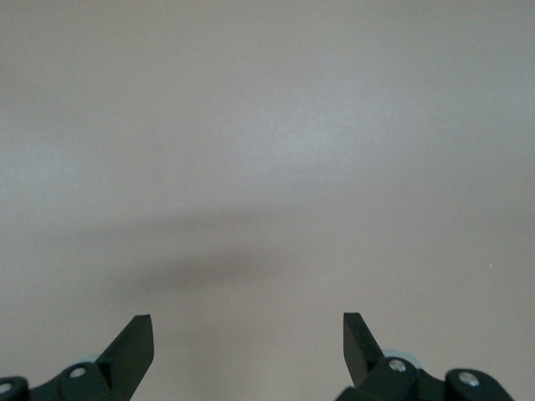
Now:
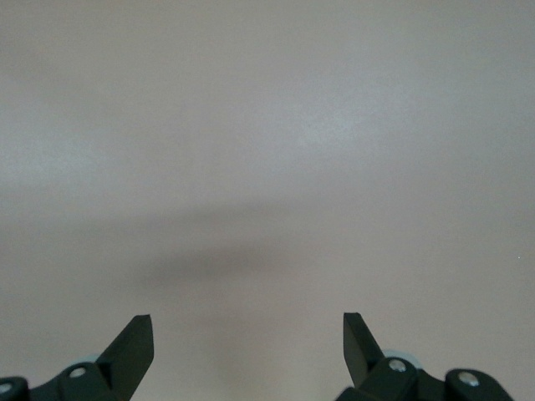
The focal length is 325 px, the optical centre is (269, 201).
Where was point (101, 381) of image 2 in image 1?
on the gripper
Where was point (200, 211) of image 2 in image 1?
[173, 224]
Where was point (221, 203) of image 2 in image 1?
[195, 215]
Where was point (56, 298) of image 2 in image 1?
[18, 318]
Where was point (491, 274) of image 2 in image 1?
[466, 283]
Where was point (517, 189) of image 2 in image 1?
[488, 199]
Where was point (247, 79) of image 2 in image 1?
[221, 89]
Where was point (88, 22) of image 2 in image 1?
[53, 28]
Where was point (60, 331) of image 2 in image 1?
[22, 353]
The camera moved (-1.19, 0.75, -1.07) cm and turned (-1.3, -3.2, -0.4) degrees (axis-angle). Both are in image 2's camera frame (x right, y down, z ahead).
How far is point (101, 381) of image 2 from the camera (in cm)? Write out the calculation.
Same point in image 1: it moves with the camera, so can't triangulate
Estimated depth: about 10.0 cm
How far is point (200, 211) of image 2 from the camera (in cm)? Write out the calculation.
Same point in image 1: (173, 224)
Lens distortion: small
Corrected for the turn = (173, 224) rotated by (1.3, 3.2, 0.4) degrees = (192, 216)
Parallax in x = 192 - 200 = -8 px, too small to triangulate
Estimated depth: about 59.3 cm
